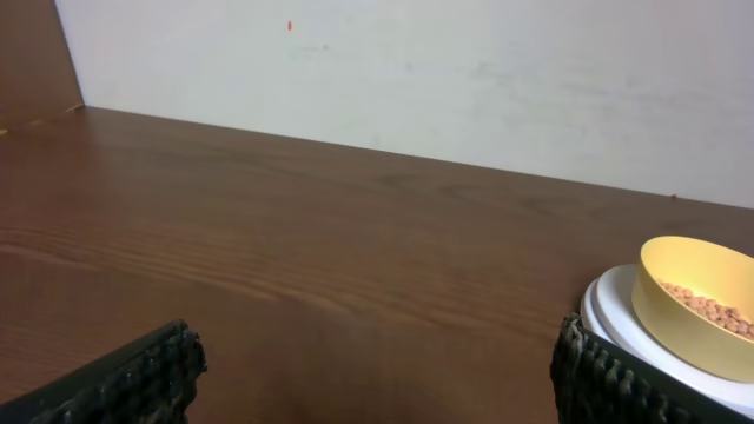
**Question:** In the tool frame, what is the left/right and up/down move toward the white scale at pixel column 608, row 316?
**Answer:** Right by 18.2 centimetres, then down by 13.5 centimetres.

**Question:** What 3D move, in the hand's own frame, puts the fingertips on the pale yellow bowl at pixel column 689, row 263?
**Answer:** Right by 25.9 centimetres, then down by 10.5 centimetres, then forward by 19.6 centimetres.

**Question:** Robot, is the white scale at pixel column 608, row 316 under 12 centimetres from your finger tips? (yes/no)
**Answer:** No.

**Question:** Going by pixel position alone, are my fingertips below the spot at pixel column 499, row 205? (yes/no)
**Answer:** Yes.

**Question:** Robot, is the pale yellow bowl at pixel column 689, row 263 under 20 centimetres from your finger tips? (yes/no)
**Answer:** No.

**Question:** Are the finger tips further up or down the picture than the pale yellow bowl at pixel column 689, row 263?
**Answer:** Down.

